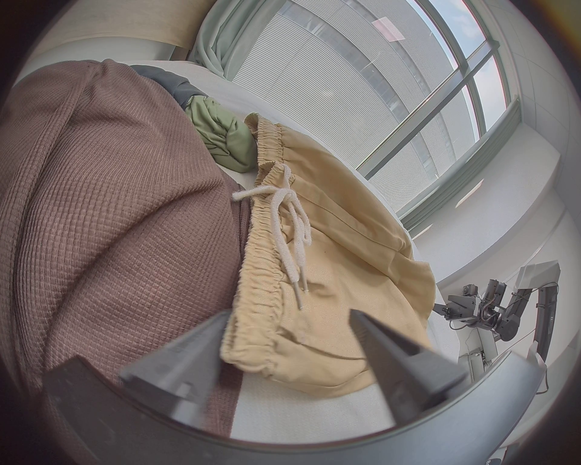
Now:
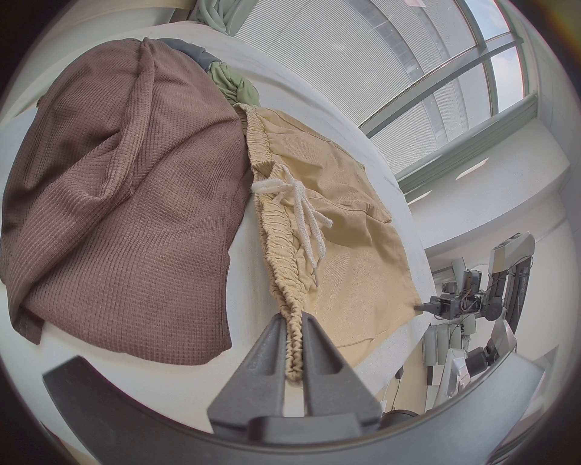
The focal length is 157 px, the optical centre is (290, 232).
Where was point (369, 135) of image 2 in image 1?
[366, 177]
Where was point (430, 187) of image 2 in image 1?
[430, 220]
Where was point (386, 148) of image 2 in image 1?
[384, 189]
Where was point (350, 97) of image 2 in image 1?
[344, 143]
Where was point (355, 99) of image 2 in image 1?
[350, 144]
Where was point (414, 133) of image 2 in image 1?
[409, 170]
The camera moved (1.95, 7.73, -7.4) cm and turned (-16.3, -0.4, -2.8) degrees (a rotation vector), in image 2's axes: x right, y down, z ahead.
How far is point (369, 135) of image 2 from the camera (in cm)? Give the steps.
Match in image 1: (366, 177)
Lens distortion: too large to triangulate
Depth by eye ≈ 120.5 cm
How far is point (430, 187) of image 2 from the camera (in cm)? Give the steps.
Match in image 1: (430, 220)
Lens distortion: too large to triangulate
Depth by eye ≈ 153.7 cm
